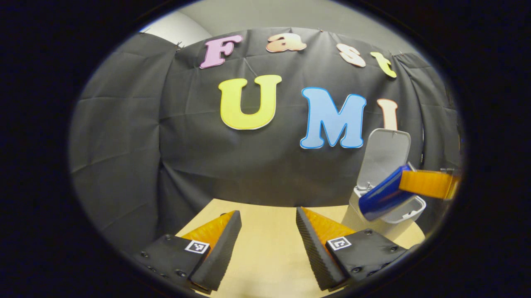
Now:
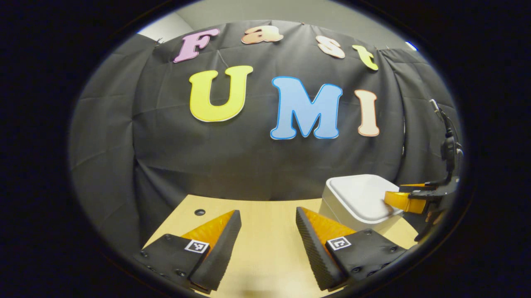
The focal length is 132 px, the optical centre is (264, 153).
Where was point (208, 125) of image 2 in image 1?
[238, 133]
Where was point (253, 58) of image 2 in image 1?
[280, 67]
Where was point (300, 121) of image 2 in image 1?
[328, 131]
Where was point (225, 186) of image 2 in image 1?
[252, 192]
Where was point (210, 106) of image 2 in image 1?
[241, 114]
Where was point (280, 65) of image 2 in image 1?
[307, 75]
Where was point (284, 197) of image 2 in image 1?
[310, 203]
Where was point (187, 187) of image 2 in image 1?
[213, 191]
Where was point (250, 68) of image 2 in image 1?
[279, 78]
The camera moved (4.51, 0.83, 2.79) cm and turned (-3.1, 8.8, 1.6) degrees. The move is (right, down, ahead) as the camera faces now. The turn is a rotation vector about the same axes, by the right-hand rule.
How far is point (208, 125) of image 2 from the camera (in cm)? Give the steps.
Same point in image 1: (238, 133)
Lens distortion: too large to triangulate
Estimated depth ≈ 60.5 cm
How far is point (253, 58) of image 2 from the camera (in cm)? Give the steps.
Same point in image 1: (280, 67)
Lens distortion: too large to triangulate
Estimated depth ≈ 53.4 cm
